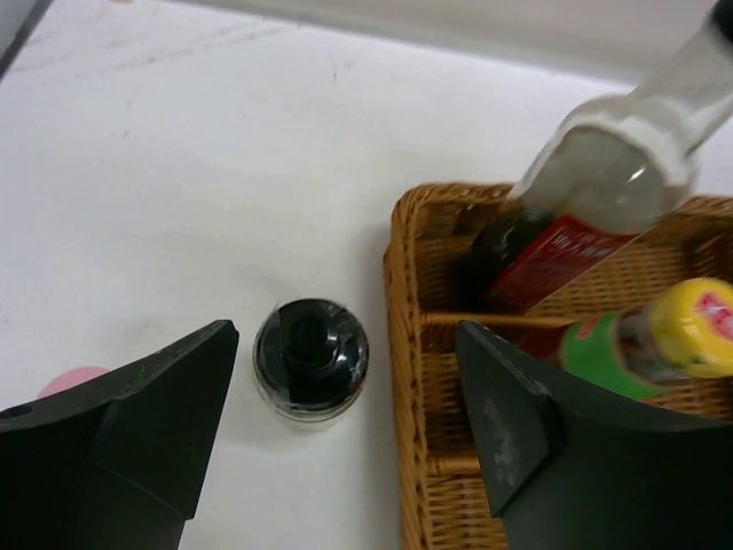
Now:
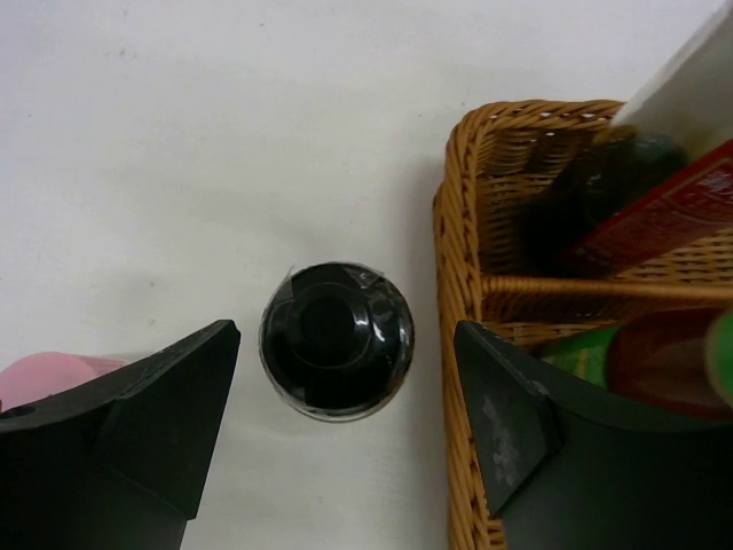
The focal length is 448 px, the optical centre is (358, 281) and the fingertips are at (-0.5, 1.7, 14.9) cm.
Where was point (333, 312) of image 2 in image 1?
[314, 327]
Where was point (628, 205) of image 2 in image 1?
[518, 258]
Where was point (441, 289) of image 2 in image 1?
[391, 326]
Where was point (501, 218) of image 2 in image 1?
[437, 271]
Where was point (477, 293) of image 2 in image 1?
[416, 326]
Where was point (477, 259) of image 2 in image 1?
[416, 299]
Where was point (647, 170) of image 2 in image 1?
[526, 233]
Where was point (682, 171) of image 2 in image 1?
[543, 234]
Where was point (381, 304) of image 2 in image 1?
[345, 327]
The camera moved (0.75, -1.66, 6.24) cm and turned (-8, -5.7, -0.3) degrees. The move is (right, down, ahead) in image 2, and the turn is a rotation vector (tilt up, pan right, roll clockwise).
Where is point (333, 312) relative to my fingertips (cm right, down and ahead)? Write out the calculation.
Match in image 1: (314, 327)
Lens distortion: small
Without the rotation = (314, 327) rotated by (8, 5.7, 0.3) degrees = (359, 264)
Disparity in y = 264 - 312 = -48 px
Pixels from centre = 264 - 281 = -17 px
Depth = (focal length × move down - pixels from centre × move ahead) / disparity = (448 × (-1.66) - (-17) × 6.24) / (-48) = (-743.68 - (-106.08)) / (-48) = -637.6 / (-48) = 13.3 cm
Right of the camera = (x - centre x) × depth / focal length = (333 - 358) × 13.3 / 448 = -0.7 cm
Down from the camera = (y - centre y) × depth / focal length = (312 - 281) × 13.3 / 448 = 0.9 cm
Offset = (right, down, depth) - fingertips = (-0.7, 0.9, 13.3) - (-0.5, 1.7, 14.9) = (-0.2, -0.8, -1.6) cm
Between the fingers? maybe
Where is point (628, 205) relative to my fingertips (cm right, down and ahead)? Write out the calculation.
Match in image 1: (518, 258)
Lens distortion: small
Without the rotation = (518, 258) rotated by (8, 5.7, 0.3) degrees = (574, 193)
Disparity in x = 574 - 628 = -54 px
Pixels from centre = 574 - 358 = 216 px
Depth = (focal length × move right - pixels from centre × move ahead) / disparity = (448 × 0.75 - 216 × 6.24) / (-54) = (336 - 1347.84) / (-54) = -1011.84 / (-54) = 18.7 cm
Right of the camera = (x - centre x) × depth / focal length = (628 - 358) × 18.7 / 448 = 11.3 cm
Down from the camera = (y - centre y) × depth / focal length = (205 - 281) × 18.7 / 448 = -3.2 cm
Offset = (right, down, depth) - fingertips = (11.3, -3.2, 18.7) - (-0.5, 1.7, 14.9) = (11.8, -4.9, 3.8) cm
Between the fingers? no
